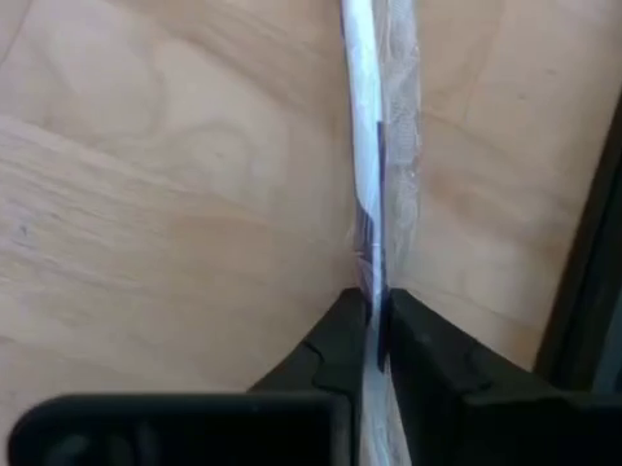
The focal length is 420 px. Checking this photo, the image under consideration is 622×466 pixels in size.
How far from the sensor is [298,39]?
0.10m

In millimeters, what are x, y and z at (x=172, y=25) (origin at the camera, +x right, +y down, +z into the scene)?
(-32, -48, 99)

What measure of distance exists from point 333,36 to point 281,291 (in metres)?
0.07

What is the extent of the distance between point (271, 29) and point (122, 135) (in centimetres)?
4.3

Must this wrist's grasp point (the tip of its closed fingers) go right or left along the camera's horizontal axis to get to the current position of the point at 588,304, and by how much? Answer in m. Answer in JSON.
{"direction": "right", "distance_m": 0.059}

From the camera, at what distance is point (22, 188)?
9.3 cm

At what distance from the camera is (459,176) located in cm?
11.0

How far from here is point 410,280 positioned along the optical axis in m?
0.11

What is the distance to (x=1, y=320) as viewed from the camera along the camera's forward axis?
9.2 cm

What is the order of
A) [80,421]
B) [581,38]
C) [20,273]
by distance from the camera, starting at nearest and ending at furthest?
[80,421]
[20,273]
[581,38]

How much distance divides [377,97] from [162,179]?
5.5 cm

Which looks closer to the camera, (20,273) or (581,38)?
(20,273)

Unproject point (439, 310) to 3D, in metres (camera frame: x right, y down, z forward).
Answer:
(0.034, 0.020, 0.109)

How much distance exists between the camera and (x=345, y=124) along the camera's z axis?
10.5 centimetres

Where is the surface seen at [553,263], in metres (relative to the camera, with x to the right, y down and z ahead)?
(0.069, 0.009, 0.114)

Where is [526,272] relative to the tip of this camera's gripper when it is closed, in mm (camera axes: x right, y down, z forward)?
(44, -8, 4)

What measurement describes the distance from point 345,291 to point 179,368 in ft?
0.14

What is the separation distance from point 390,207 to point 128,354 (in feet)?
0.23

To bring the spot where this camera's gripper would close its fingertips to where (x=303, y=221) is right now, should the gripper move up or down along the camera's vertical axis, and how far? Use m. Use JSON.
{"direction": "up", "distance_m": 0.022}

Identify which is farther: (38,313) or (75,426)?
(38,313)

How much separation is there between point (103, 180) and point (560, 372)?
0.12 metres

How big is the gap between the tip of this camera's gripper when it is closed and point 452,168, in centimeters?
4.2

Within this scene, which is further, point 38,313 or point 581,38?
point 581,38

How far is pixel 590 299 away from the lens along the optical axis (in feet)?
0.36

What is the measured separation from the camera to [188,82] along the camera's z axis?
0.325 ft

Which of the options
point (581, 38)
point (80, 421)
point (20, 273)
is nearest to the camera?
point (80, 421)

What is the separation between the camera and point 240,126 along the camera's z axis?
101 mm
